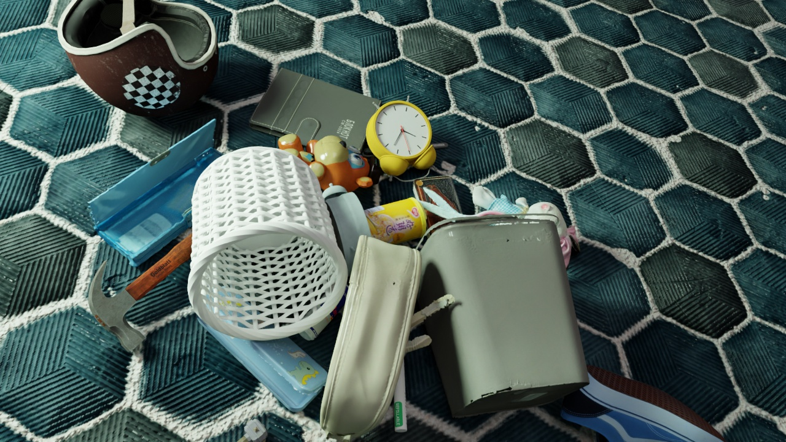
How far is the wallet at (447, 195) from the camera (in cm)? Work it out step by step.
Endpoints: (424, 177), (442, 220)
True span ≈ 7.9 cm
Apparent span = √((442 − 424)² + (220 − 177)²) = 47 px
Focal length ≈ 560 px
Depth = focal length × true span ÷ apparent span = 560 × 7.9 ÷ 47 = 94.1 cm
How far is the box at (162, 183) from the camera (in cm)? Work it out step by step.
Endpoints: (99, 236), (220, 152)
True span ≈ 22.1 cm
Apparent span = √((220 − 99)² + (236 − 152)²) = 147 px
Depth = focal length × true span ÷ apparent span = 560 × 22.1 ÷ 147 = 84.2 cm
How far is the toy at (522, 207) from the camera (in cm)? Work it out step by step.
Endpoints: (476, 186), (579, 250)
True span ≈ 20.0 cm
Apparent span = √((579 − 476)² + (250 − 186)²) = 121 px
Depth = focal length × true span ÷ apparent span = 560 × 20.0 ÷ 121 = 92.6 cm
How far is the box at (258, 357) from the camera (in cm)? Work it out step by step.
Endpoints: (198, 318), (294, 411)
True span ≈ 18.1 cm
Apparent span = √((294 − 198)² + (411 − 318)²) = 134 px
Depth = focal length × true span ÷ apparent span = 560 × 18.1 ÷ 134 = 75.6 cm
